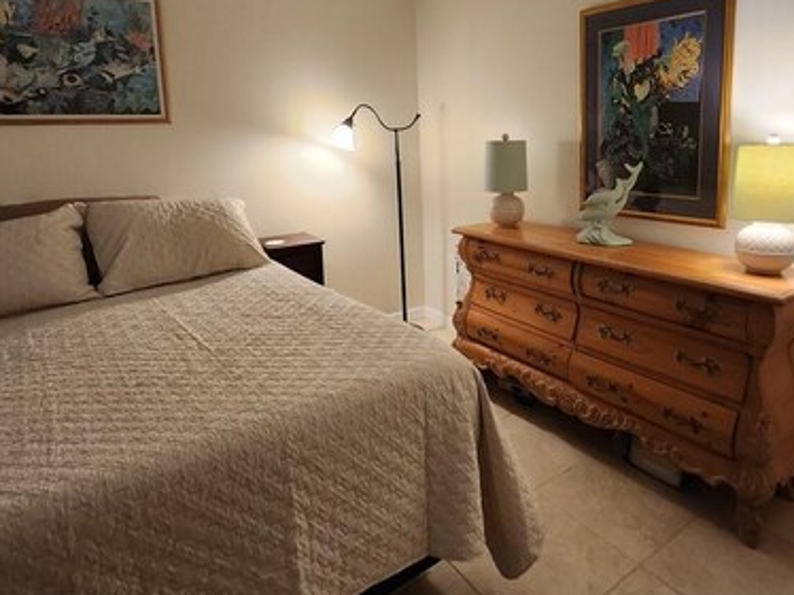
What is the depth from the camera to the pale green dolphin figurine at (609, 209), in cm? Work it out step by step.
Opposite edges: (628, 164), (617, 246)
True span across the view ≈ 33.4 cm
Span in pixels = √((628 − 617)² + (246 − 164)²) = 83 px
Focal length ≈ 530 px
Distance = focal length × true span ÷ span in pixels = 530 × 33.4 ÷ 83 = 213.3 cm
